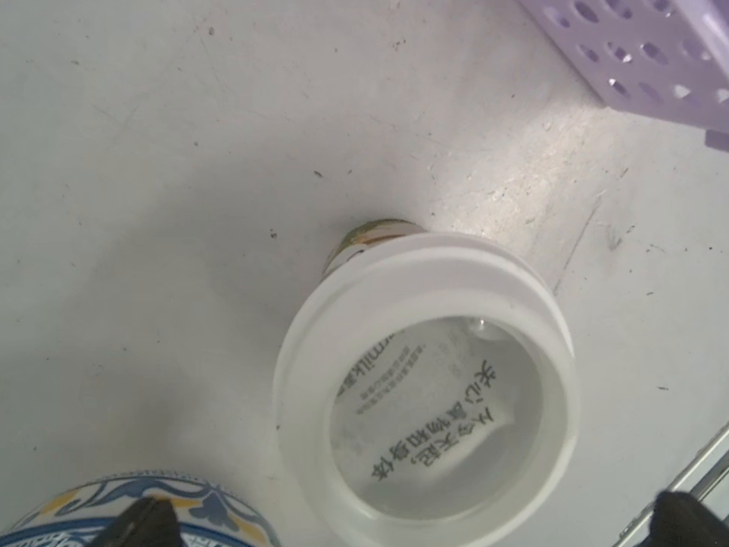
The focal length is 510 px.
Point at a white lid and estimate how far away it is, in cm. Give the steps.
Pixel: (512, 301)
Endpoints: (275, 409), (575, 387)
Apparent span = sqrt((575 - 275)^2 + (409 - 387)^2) = 301 px
True span: about 6.6 cm
Distance from the camera = focal length * true span / apparent span = 510 * 6.6 / 301 = 11.2 cm
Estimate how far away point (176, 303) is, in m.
0.166
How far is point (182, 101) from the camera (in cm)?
15.0
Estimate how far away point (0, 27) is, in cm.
13.7
